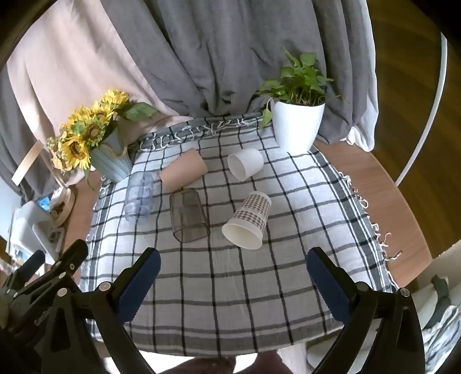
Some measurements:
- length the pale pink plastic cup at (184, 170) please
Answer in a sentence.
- I'd guess 109 millimeters.
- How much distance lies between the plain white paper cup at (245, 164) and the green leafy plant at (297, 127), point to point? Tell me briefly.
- Best guess: 162 millimeters.
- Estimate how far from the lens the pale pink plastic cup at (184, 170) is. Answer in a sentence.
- That's 403 millimeters.
